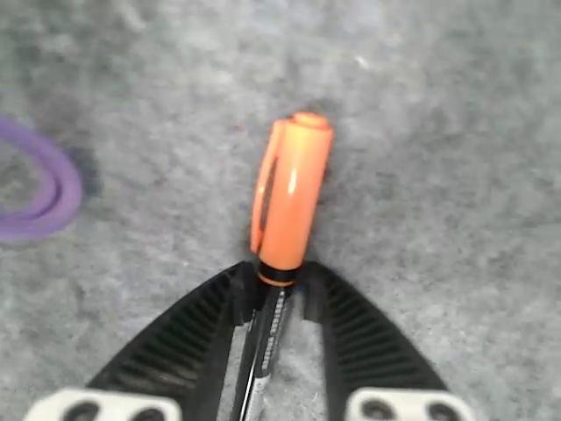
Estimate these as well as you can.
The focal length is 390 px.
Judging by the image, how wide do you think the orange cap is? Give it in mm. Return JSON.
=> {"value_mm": 20}
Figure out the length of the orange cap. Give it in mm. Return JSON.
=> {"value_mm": 54}
